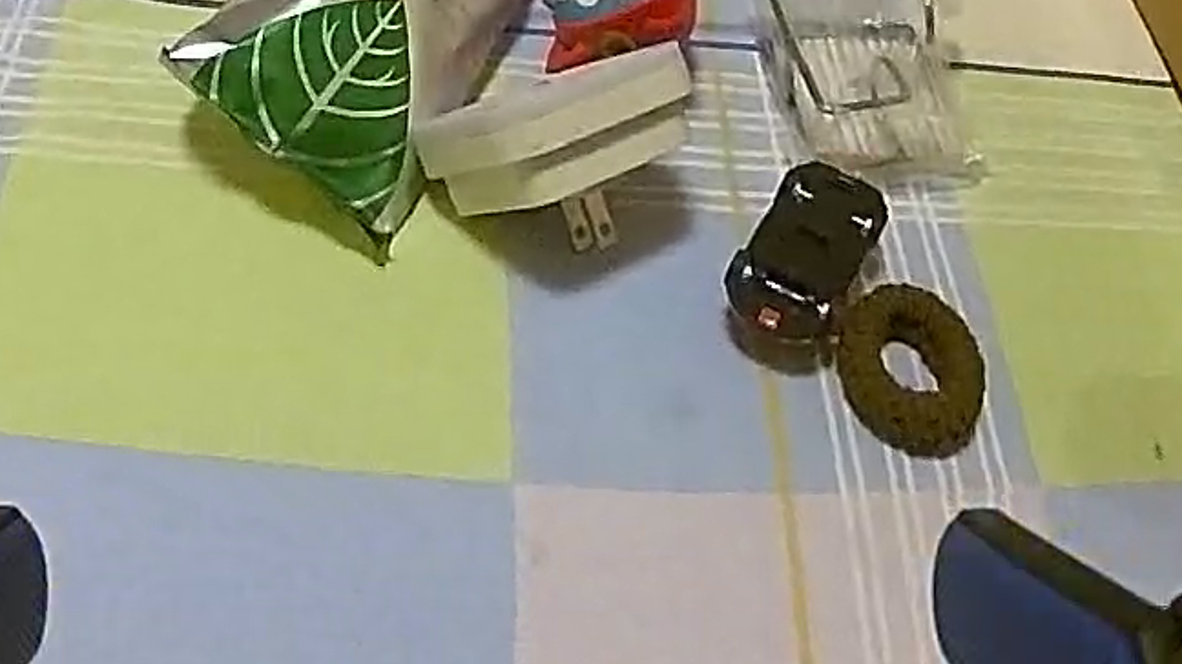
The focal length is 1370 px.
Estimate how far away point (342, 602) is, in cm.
31.0
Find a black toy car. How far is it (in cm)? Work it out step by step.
Position in the image: (787, 281)
Opposite edges: (755, 229), (855, 279)
Size in pixels = √((855 − 755)² + (279 − 229)²) = 112 px
Physical size ≈ 3.1 cm
Distance from the camera = focal length × physical size ÷ size in pixels = 1370 × 3.1 ÷ 112 = 37.9 cm
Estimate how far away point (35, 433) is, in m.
0.33
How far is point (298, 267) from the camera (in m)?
0.38
